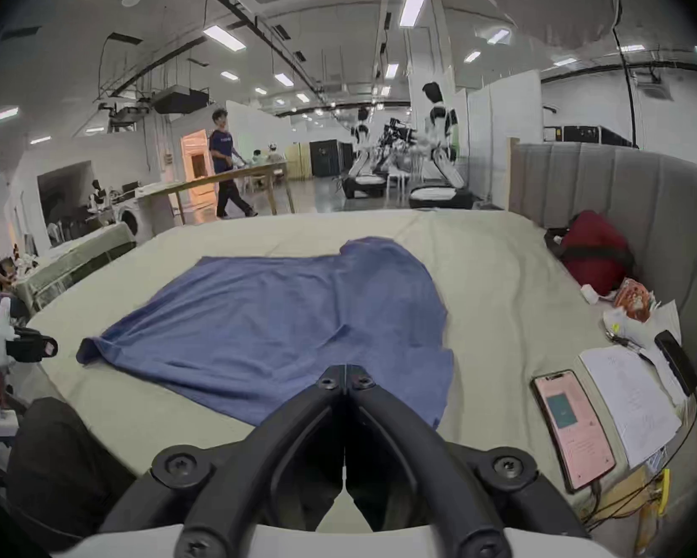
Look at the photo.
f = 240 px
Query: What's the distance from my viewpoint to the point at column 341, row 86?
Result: About 6.777 meters.
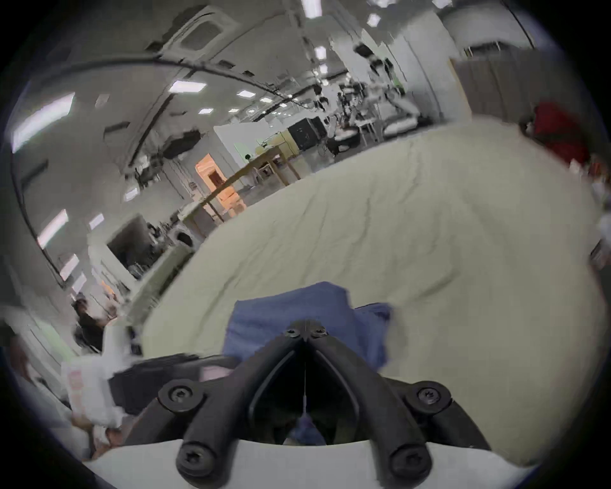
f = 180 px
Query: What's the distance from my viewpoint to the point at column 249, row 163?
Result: About 1.707 meters.
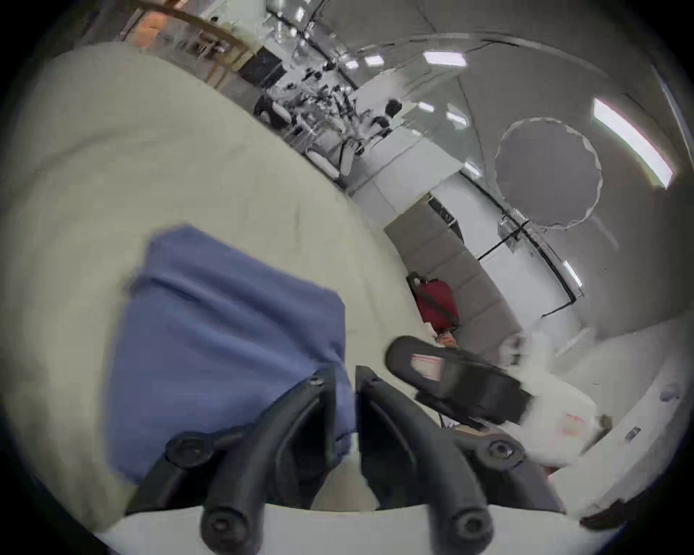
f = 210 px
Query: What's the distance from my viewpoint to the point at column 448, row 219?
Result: About 3.873 meters.
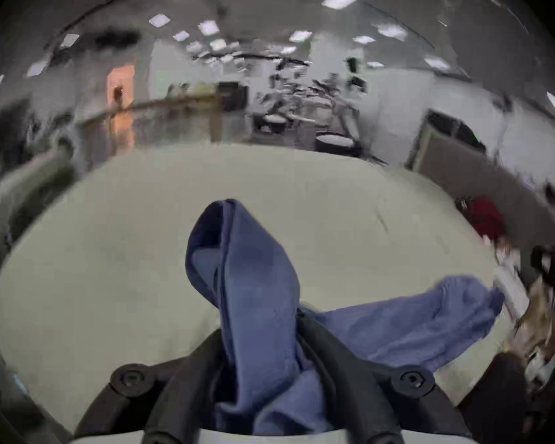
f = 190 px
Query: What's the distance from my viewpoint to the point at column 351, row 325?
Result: About 0.177 meters.
